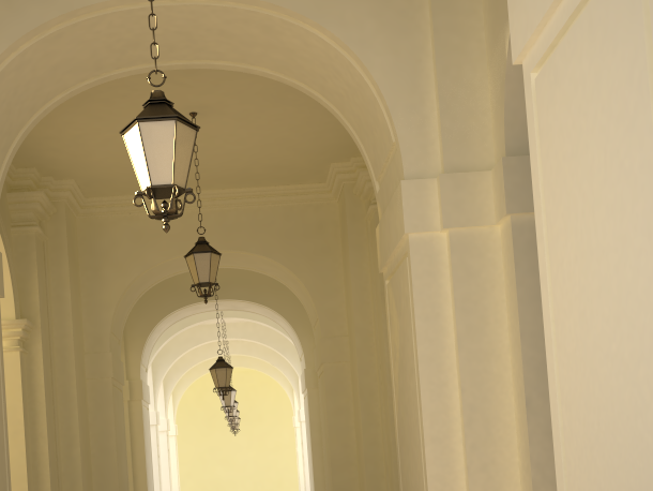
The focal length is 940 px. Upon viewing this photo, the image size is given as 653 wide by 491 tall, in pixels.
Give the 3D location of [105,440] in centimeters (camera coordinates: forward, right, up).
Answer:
(1528, -371, -320)

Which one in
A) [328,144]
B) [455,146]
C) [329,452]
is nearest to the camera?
[455,146]

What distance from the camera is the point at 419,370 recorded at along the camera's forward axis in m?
7.42

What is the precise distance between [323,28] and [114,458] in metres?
9.54

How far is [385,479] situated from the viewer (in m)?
14.4

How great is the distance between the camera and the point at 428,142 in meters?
7.86

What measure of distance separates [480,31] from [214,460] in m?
35.6

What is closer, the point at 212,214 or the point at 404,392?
the point at 404,392

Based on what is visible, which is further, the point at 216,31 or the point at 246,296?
the point at 246,296

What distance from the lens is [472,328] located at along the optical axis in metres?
7.43

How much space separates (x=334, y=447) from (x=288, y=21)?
8973 millimetres

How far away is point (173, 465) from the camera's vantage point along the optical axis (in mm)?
35679

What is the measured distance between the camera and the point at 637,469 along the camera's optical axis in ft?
11.0

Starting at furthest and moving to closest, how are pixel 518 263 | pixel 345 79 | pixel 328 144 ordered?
pixel 328 144 → pixel 345 79 → pixel 518 263

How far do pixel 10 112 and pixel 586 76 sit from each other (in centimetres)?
598

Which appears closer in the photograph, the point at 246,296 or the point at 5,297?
the point at 5,297

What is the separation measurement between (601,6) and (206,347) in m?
30.2

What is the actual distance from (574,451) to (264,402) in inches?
1523

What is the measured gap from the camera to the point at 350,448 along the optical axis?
15576 millimetres

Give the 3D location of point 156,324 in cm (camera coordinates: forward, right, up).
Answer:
(2032, -368, -168)

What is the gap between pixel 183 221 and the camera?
53.4 ft

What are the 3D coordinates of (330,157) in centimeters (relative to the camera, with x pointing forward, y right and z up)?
(1518, 4, 133)

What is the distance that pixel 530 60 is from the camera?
14.9 ft
